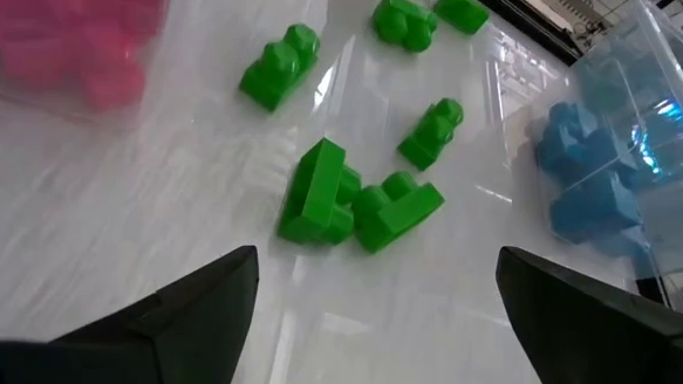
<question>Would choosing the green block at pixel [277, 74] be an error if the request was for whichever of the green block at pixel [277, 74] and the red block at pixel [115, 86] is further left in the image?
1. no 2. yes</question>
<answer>2</answer>
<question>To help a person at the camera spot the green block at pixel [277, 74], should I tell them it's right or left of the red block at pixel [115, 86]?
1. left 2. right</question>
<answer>2</answer>
